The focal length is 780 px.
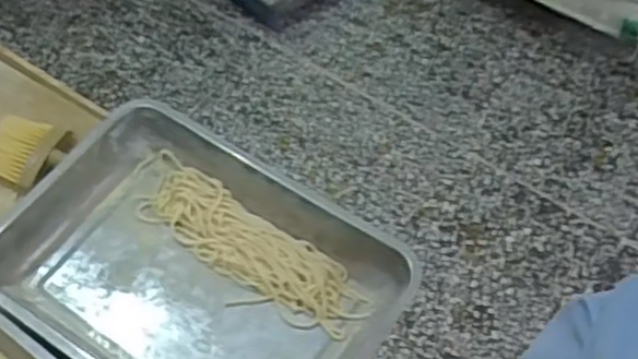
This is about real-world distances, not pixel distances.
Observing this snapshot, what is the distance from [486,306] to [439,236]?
169mm

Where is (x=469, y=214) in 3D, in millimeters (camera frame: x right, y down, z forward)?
(300, 74, 1609)

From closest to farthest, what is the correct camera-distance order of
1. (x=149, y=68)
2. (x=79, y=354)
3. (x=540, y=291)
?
(x=79, y=354) < (x=540, y=291) < (x=149, y=68)

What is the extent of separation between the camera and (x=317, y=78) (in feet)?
5.897

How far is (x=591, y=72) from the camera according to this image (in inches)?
71.85

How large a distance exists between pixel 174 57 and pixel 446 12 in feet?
2.144

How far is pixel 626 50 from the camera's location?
1.842 m

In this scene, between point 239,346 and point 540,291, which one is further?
point 540,291

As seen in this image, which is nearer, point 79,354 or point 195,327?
point 79,354

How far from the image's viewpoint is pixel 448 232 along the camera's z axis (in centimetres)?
158.6

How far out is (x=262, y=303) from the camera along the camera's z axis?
0.807m

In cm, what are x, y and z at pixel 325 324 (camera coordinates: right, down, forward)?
(0.5, 15.0, 79.3)

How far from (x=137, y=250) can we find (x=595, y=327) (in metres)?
0.599

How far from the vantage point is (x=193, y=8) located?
73.20 inches

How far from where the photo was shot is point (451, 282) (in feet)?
5.005

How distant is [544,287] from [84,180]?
39.06 inches

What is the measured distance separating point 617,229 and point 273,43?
84.5cm

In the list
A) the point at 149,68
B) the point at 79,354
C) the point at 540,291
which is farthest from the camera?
the point at 149,68

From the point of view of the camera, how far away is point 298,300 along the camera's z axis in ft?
2.631

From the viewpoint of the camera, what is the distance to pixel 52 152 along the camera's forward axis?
34.27 inches

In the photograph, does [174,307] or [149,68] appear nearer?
[174,307]

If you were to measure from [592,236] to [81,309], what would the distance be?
3.680 ft

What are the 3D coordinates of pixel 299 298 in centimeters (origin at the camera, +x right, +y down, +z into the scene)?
(-2.1, 12.5, 80.2)
